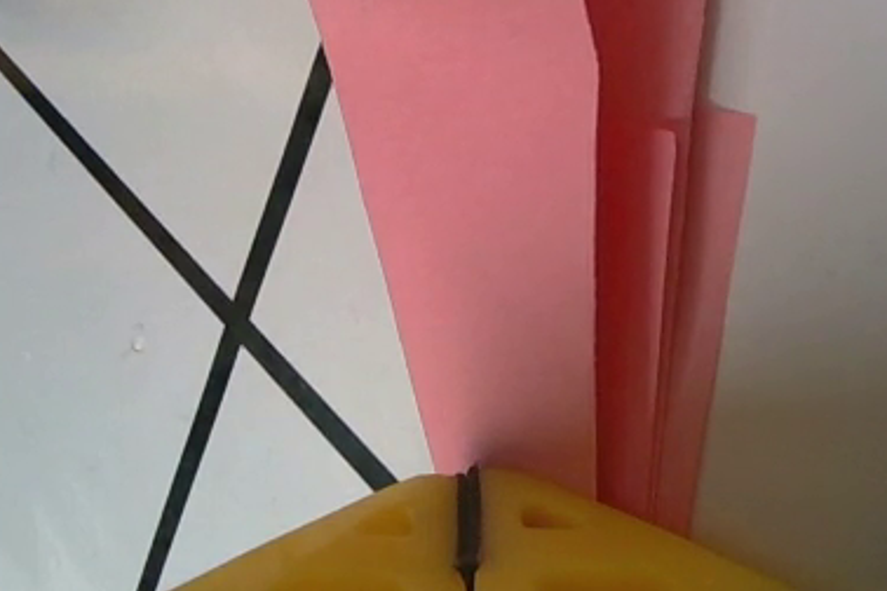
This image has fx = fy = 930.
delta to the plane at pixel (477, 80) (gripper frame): 0.000 metres to the right / 0.041 metres up / 0.018 metres forward
